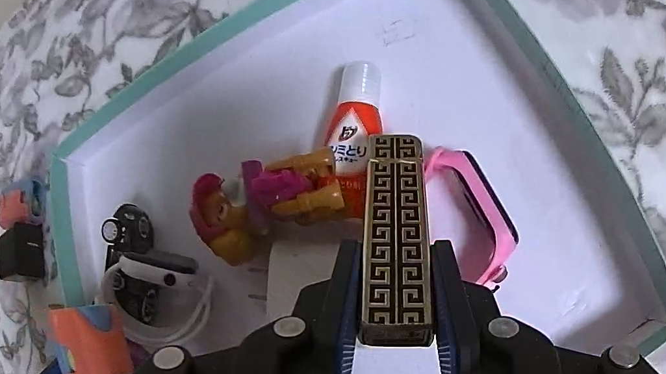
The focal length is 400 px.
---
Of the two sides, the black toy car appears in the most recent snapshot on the left.
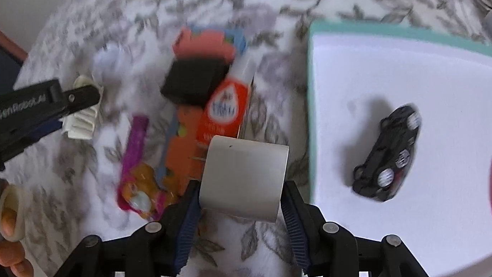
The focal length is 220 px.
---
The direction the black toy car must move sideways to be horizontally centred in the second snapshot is left.
